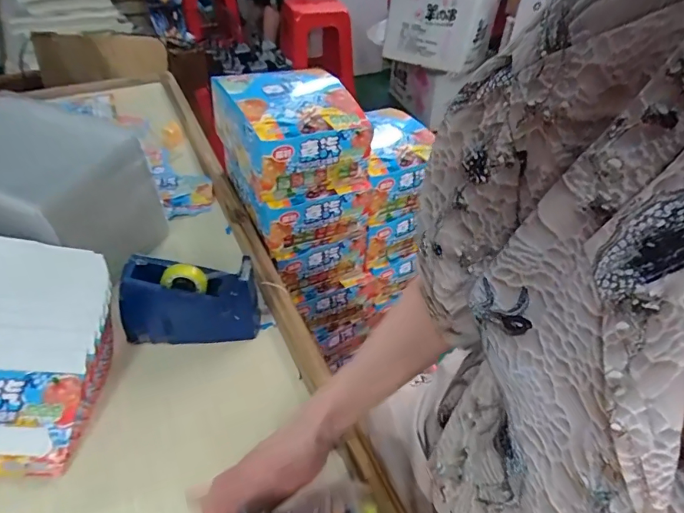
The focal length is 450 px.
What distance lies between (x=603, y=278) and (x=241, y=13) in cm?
255.6

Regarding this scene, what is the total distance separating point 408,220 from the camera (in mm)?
711

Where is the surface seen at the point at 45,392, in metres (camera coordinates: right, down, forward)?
(-0.264, 0.121, 0.400)

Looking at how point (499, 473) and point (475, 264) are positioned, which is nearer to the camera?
point (475, 264)

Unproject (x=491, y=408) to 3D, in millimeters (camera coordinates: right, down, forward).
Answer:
(111, 113, 334)

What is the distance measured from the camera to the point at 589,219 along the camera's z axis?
0.617 feet

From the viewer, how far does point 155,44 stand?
1104 mm

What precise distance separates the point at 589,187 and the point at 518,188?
0.185ft

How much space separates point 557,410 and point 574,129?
0.134m

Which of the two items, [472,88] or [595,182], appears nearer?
[595,182]

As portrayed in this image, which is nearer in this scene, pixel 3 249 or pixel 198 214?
pixel 3 249

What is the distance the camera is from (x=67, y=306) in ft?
1.438

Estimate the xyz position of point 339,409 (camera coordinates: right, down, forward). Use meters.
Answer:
(-0.002, 0.123, 0.360)

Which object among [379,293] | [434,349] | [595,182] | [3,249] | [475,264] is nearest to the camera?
[595,182]

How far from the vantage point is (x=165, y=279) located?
0.447 meters

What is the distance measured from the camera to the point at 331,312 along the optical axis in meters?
0.730

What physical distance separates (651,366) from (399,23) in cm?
191.6

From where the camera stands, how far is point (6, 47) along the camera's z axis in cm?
206.7

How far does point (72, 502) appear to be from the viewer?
1.229 ft

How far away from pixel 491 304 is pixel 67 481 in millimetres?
381

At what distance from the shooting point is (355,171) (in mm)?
602

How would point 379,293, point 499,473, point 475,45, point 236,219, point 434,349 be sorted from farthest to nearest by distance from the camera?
point 475,45, point 379,293, point 236,219, point 434,349, point 499,473

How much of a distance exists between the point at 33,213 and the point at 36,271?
60mm
